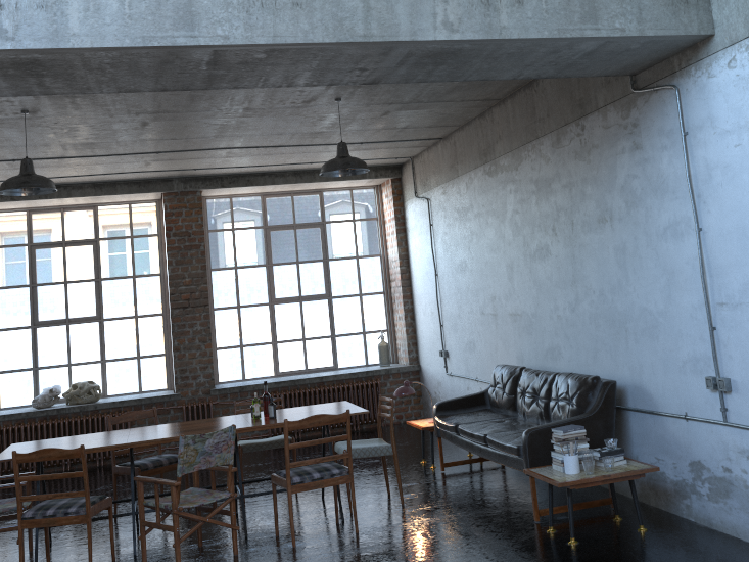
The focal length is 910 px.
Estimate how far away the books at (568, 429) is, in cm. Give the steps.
Opposite edges: (551, 429), (584, 428)
Real span ≈ 25.6 cm
Span in pixels = √((584 - 551)² + (429 - 428)²) = 33 px
Depth = focal length × real span / span in pixels = 910 × 25.6 / 33 = 705.9 cm
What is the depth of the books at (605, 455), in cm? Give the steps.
Opposite edges: (593, 456), (624, 454)
Real span ≈ 24.4 cm
Span in pixels = √((624 - 593)² + (456 - 454)²) = 31 px
Depth = focal length × real span / span in pixels = 910 × 24.4 / 31 = 716.3 cm
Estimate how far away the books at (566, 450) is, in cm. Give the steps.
Opposite edges: (553, 450), (588, 448)
Real span ≈ 27.2 cm
Span in pixels = √((588 - 553)² + (450 - 448)²) = 35 px
Depth = focal length × real span / span in pixels = 910 × 27.2 / 35 = 707.2 cm
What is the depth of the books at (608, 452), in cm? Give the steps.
Opposite edges: (593, 452), (624, 450)
Real span ≈ 23.9 cm
Span in pixels = √((624 - 593)² + (452 - 450)²) = 31 px
Depth = focal length × real span / span in pixels = 910 × 23.9 / 31 = 701.6 cm
